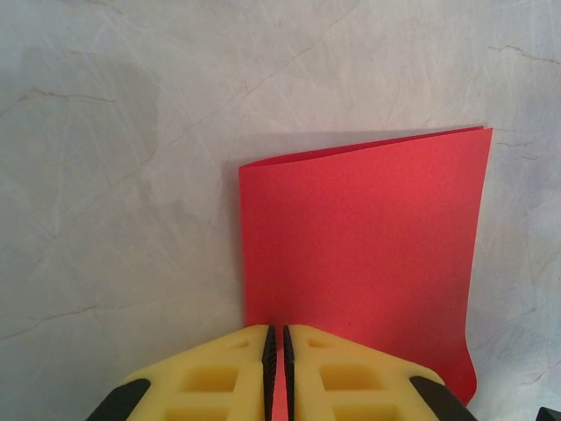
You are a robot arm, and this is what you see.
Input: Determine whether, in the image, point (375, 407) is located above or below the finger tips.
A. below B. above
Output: A
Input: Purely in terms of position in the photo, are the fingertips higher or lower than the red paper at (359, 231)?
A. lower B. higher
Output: A
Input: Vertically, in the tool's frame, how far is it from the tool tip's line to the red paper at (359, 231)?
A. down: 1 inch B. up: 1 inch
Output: B
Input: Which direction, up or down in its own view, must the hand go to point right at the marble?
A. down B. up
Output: B
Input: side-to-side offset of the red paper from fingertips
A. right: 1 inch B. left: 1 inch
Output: A
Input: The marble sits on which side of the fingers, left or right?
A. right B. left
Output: B
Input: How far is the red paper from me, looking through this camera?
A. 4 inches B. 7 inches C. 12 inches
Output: A
